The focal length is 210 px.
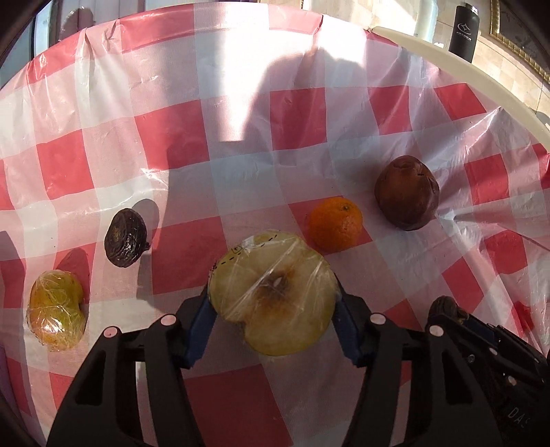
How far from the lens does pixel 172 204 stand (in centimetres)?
16.1

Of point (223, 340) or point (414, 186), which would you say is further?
point (414, 186)

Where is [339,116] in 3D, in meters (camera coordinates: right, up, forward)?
(0.061, 0.103, 0.172)

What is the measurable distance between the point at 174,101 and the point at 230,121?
0.164 feet

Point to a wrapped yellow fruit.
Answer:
(57,311)

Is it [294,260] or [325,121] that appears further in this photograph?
[325,121]

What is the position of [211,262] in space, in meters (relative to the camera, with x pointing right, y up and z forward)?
(-0.041, -0.024, 0.136)

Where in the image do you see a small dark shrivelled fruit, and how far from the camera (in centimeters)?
(125, 242), 11.0 centimeters

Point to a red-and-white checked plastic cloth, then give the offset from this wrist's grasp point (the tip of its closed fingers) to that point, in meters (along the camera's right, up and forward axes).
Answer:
(171, 137), offset (-0.081, 0.106, 0.014)

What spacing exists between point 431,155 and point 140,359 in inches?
11.41

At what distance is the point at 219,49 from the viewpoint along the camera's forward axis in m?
0.111

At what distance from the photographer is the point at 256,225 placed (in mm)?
160

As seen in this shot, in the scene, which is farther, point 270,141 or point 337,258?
point 270,141

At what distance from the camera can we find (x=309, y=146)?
0.185 meters

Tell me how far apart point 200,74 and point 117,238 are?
13.0 centimetres

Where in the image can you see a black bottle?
[463, 33]

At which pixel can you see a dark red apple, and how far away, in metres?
[407,192], 0.146 metres

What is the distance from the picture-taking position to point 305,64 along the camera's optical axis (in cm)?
13.7

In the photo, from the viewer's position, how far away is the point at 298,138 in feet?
0.587

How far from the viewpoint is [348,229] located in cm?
13.3

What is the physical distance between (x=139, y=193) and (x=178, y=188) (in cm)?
3.7

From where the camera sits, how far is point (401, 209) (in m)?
0.154

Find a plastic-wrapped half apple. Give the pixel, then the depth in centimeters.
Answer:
(273, 292), 9.3 centimeters
